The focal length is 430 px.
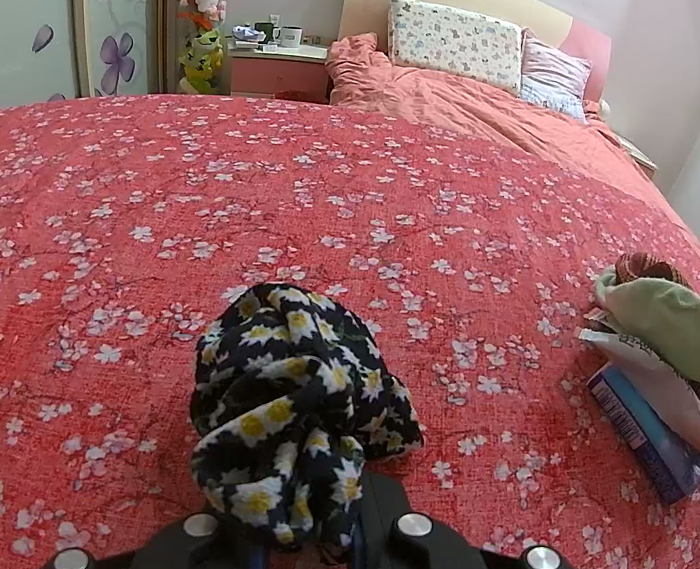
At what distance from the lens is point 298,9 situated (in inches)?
67.82

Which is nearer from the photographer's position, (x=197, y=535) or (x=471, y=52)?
(x=197, y=535)

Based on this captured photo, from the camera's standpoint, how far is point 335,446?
86 mm

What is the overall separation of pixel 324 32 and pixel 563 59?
3.958 ft

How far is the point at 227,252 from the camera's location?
186 mm

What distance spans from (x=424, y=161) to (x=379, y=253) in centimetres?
13.1

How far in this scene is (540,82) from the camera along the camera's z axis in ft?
5.82

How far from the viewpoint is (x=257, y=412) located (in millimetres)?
79

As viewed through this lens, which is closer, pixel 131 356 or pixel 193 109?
pixel 131 356

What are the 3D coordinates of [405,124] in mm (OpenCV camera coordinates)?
(52, -145, 362)

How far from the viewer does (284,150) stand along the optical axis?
0.27 meters

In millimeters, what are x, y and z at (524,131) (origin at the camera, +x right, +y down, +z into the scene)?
(635, -569, 1378)

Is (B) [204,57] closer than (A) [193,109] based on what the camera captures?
No

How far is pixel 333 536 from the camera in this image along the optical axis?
0.243 feet

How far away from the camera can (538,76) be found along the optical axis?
1768mm

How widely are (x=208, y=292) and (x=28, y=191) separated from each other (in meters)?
0.15

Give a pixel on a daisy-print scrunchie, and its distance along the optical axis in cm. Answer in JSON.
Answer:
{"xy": [294, 413], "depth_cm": 8.1}
